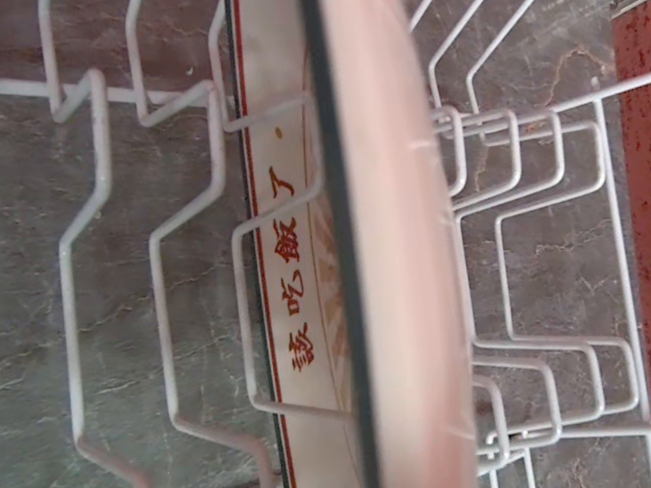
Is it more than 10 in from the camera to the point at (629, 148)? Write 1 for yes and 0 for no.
1

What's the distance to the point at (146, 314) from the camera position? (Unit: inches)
8.5 in.

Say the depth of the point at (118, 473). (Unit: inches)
7.8 in.

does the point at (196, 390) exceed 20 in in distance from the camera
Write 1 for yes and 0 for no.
0

